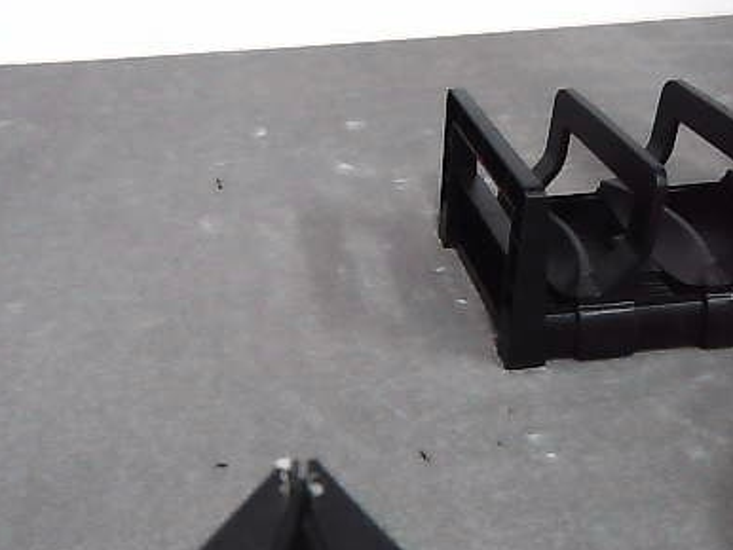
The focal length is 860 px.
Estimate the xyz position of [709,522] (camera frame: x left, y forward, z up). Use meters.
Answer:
(-0.109, 0.283, -0.079)

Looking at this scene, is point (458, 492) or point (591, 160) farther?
point (591, 160)

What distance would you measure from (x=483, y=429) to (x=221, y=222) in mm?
209

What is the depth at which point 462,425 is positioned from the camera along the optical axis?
1.060 feet

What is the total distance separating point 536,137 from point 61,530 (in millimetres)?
400

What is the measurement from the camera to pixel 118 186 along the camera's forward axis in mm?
508

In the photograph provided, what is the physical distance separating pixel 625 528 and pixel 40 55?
2.096 ft

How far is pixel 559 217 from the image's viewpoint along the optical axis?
16.79 inches

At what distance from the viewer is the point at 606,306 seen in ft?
1.162

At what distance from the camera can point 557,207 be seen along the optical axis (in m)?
0.432

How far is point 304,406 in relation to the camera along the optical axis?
33.1cm

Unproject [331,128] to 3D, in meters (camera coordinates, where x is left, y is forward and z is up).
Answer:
(0.024, 0.589, 0.100)

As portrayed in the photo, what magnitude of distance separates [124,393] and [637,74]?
487 mm

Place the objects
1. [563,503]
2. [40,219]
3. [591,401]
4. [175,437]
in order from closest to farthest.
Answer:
[563,503]
[175,437]
[591,401]
[40,219]

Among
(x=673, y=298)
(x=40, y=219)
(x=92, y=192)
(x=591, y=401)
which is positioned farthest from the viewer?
(x=92, y=192)

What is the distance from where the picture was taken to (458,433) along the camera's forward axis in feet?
1.046

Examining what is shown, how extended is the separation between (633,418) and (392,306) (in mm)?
116

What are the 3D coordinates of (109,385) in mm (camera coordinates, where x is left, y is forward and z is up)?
(104, 341, -45)

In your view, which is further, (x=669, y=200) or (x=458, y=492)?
(x=669, y=200)

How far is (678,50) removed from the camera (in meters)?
0.718

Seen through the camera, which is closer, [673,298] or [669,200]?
[673,298]

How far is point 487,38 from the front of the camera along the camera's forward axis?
0.763m

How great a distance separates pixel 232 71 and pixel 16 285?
0.342 metres
